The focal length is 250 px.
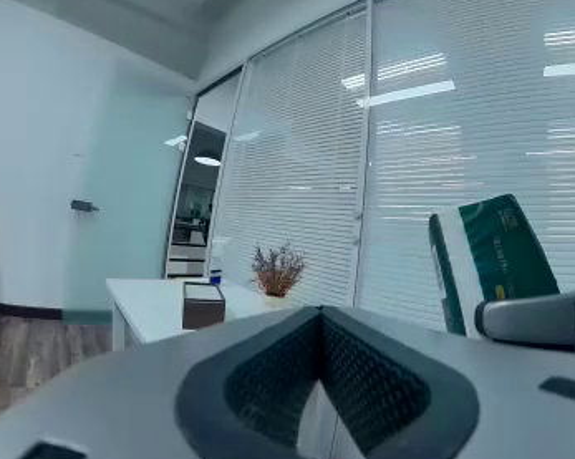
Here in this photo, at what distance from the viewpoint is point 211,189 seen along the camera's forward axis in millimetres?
3000

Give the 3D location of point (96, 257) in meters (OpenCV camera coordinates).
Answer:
(-1.683, 0.293, 1.999)

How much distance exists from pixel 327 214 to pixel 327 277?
0.905 feet

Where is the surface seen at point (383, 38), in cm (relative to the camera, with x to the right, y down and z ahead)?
(45.2, -92.1, 93.9)

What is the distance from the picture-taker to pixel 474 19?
0.627 m

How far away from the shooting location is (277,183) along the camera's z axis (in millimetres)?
1370

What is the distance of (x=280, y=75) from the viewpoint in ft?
4.868

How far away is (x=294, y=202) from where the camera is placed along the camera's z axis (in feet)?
4.139

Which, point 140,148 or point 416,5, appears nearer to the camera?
point 416,5

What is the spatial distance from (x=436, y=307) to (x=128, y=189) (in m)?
2.475

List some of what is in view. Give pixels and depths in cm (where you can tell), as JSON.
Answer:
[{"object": "small plant", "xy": [277, 264], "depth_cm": 96.5}, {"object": "box", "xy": [202, 305], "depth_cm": 74.3}, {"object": "packet", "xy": [504, 254]}]

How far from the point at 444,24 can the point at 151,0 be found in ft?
9.780

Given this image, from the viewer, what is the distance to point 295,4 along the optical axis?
1433 millimetres

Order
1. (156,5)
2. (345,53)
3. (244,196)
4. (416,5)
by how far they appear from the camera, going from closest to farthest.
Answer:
(416,5), (345,53), (244,196), (156,5)

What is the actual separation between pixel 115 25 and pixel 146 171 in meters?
1.535

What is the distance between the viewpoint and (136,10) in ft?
6.087

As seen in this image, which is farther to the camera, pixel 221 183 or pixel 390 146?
pixel 221 183

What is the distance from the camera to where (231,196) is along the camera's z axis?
1.657 m
